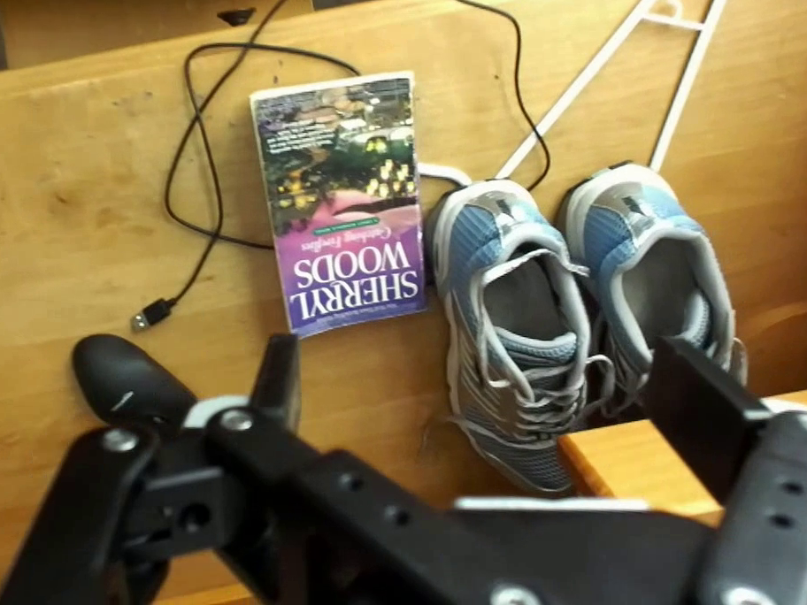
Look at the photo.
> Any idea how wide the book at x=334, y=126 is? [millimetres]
104 mm
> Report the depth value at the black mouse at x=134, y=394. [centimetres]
49.7 cm
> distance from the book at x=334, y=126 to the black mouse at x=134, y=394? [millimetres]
254 mm
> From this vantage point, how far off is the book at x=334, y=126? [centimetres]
42.1 cm
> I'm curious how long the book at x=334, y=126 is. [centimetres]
17.1 cm
